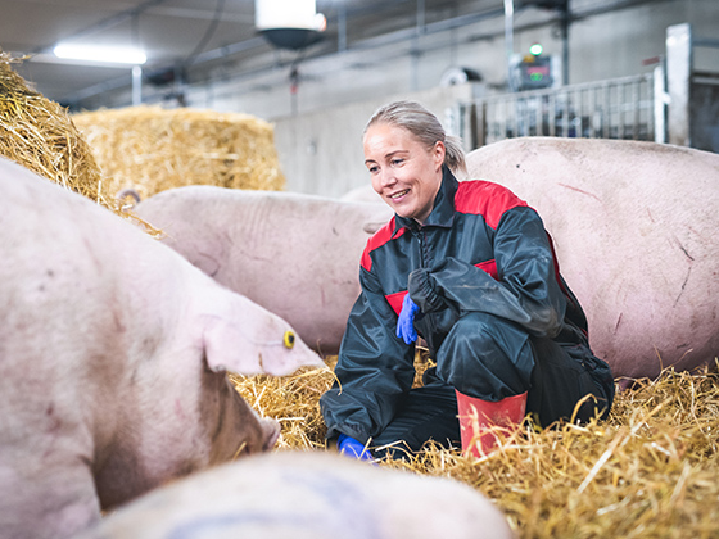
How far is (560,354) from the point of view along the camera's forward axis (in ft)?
6.57

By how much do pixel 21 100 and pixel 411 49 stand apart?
9.14 m

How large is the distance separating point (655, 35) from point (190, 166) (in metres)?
5.55

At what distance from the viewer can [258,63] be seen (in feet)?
48.1

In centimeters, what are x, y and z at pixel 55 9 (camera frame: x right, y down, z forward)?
(-458, -392, 1099)

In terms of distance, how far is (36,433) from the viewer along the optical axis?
3.77 feet

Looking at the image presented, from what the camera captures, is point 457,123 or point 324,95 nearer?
point 457,123

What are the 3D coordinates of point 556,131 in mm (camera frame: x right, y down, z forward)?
(1589, -1113, 5937)

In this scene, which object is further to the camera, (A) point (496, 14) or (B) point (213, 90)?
(B) point (213, 90)

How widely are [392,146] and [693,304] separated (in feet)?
4.58

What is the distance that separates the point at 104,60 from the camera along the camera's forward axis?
42.2 ft

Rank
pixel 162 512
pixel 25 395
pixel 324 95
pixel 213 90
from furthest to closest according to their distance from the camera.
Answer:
pixel 213 90 → pixel 324 95 → pixel 25 395 → pixel 162 512

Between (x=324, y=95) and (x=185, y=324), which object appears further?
(x=324, y=95)

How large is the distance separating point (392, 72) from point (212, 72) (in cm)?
578

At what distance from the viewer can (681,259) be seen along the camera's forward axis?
2.78 m

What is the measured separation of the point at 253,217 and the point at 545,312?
2036 millimetres

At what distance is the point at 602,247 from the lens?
2849 mm

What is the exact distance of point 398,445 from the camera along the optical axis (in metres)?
2.09

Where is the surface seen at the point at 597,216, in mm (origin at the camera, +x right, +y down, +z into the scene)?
(931, -208, 2881)

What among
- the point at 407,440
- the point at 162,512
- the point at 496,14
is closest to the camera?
the point at 162,512

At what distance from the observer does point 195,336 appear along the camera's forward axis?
1387 mm

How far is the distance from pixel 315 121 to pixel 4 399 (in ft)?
32.3

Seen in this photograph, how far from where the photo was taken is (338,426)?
209 cm
